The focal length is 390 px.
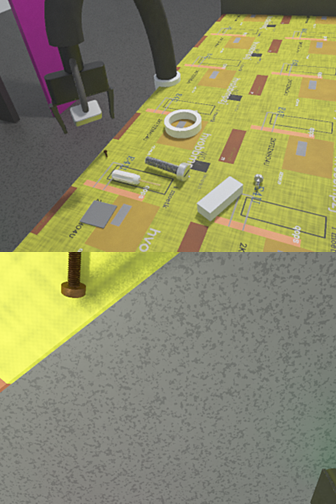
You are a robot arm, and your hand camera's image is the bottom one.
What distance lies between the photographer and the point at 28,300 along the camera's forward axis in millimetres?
154

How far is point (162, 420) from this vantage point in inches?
44.15

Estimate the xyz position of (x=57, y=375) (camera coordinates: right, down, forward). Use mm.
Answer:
(-293, -6, 1018)

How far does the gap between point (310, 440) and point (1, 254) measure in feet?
3.897

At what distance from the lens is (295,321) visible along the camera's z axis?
38.86 inches

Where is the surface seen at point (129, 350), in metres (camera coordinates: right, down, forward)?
(-0.100, -0.071, 0.994)

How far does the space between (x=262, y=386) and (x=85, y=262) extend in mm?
982

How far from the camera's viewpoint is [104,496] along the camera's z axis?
1268 millimetres

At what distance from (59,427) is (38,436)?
0.232ft

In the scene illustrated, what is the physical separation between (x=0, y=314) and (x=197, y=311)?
0.820 m

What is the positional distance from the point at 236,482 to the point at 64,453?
1.823ft

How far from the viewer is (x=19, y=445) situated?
3.715ft

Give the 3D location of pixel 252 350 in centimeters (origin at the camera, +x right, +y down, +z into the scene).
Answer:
(22.0, -7.1, 102.1)

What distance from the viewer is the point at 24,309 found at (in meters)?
0.156

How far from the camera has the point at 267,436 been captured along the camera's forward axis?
1179 millimetres

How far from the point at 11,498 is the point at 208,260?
0.962 metres

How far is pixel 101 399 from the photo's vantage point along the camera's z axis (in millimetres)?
1068

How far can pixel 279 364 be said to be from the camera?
1.049m
